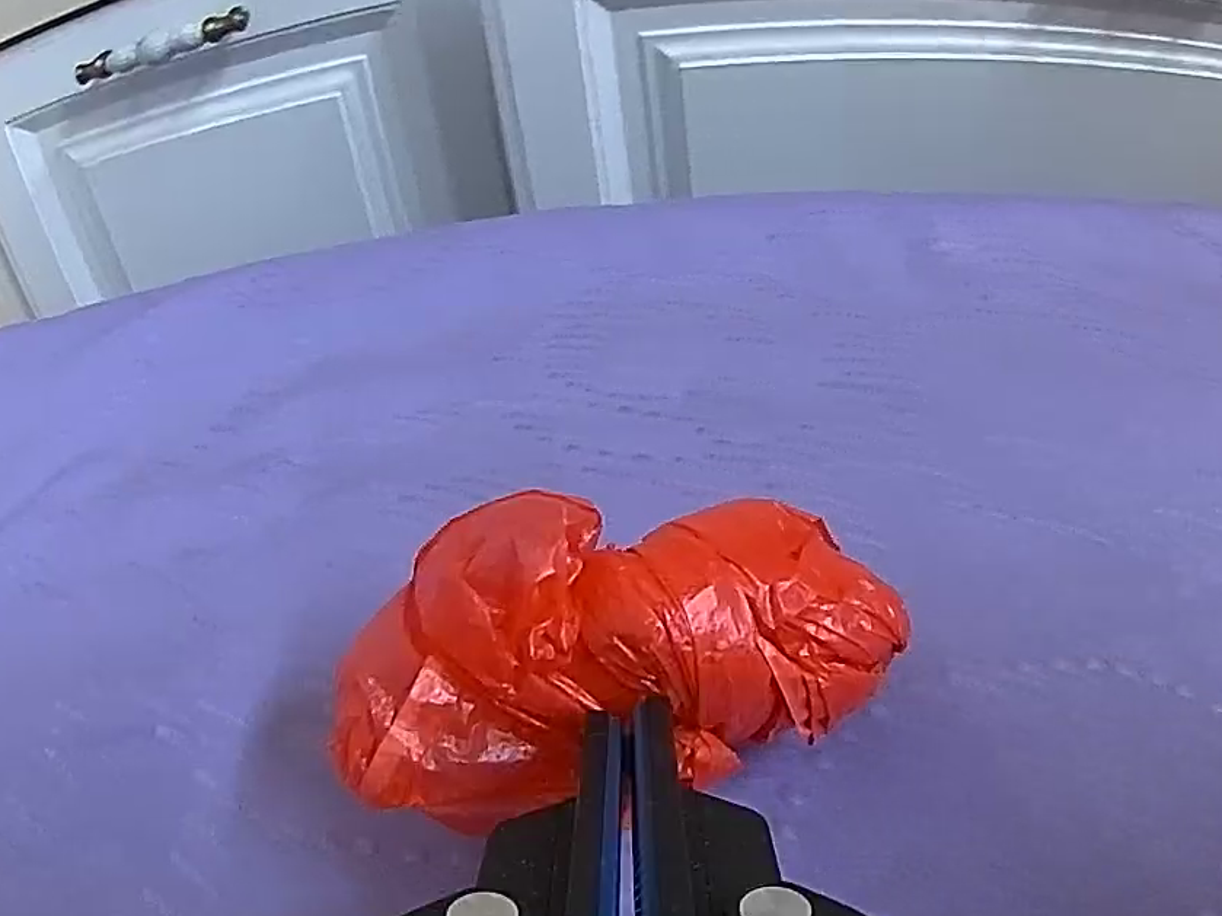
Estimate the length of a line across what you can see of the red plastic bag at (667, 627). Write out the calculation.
Physical span ≈ 8.5 cm
Endpoints: (335, 697), (882, 582)
Span in pixels = √((882 - 335)² + (697 - 582)²) = 559 px
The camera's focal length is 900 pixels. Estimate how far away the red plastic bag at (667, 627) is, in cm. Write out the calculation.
Distance = focal length · physical span / span in pixels = 900 · 8.5 / 559 = 13.7 cm
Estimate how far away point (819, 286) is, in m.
0.26
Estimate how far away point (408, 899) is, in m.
0.14
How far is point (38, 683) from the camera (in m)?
0.18
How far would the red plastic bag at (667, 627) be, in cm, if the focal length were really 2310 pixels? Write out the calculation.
Distance = focal length · physical span / span in pixels = 2310 · 8.5 / 559 = 35.1 cm
